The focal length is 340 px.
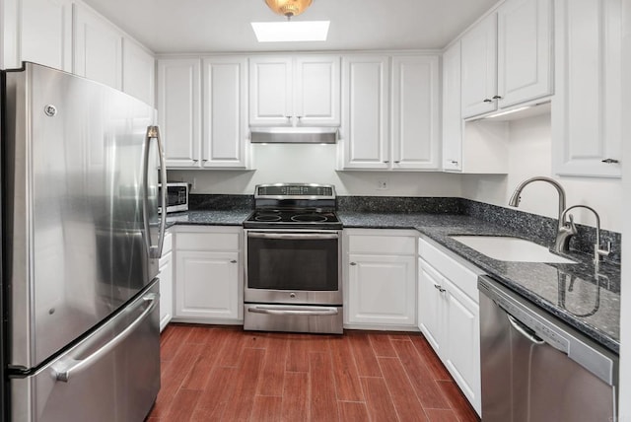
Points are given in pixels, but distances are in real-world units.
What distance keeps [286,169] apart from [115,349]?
7.29 feet

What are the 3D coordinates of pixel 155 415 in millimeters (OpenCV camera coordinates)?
(-835, 1066, 1784)

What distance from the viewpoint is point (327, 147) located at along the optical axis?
3309mm

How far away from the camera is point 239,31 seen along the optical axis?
2.55m

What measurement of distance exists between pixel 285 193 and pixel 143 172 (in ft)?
5.37

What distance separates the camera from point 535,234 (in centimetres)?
219

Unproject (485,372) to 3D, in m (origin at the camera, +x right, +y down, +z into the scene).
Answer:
(0.75, 0.72, 1.52)

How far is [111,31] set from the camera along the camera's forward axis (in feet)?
7.93

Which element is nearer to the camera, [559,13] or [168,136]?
[559,13]

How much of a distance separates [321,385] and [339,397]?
0.50 ft

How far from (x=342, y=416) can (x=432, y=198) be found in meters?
2.18

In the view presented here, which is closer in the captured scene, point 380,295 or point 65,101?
point 65,101

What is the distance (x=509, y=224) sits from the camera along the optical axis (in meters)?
2.47

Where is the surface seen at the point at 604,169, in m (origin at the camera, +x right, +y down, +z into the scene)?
(1.06, -0.15, 1.25)

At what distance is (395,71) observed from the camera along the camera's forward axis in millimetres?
2938

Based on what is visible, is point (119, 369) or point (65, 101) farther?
point (119, 369)

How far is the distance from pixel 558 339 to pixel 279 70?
2728 mm

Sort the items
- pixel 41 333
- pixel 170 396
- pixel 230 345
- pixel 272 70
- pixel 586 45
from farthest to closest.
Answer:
pixel 272 70, pixel 230 345, pixel 170 396, pixel 586 45, pixel 41 333

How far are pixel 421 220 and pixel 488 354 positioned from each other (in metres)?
1.48

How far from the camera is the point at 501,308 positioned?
1365 mm

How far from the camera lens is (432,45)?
2850mm

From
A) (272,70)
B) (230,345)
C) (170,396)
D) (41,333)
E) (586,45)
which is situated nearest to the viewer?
(41,333)

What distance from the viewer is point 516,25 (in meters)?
1.90
